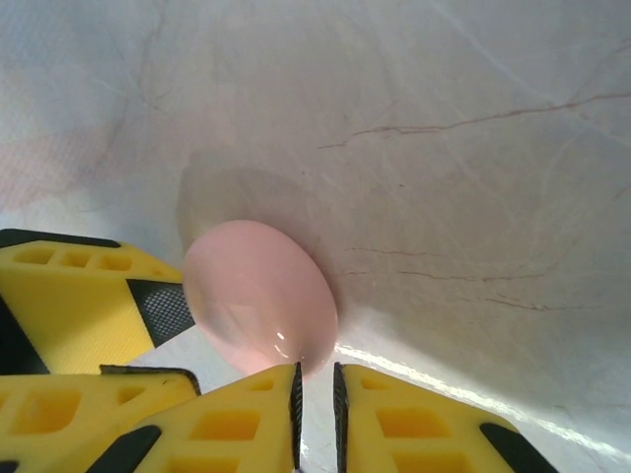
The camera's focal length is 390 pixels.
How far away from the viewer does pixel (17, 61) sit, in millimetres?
159 millimetres.
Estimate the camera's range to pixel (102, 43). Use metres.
0.120 metres.
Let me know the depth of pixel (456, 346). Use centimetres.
8.8 centimetres.
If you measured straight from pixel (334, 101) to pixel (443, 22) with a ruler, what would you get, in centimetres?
2.5 centimetres.
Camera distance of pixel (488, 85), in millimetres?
63 millimetres.
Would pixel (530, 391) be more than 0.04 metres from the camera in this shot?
Yes.
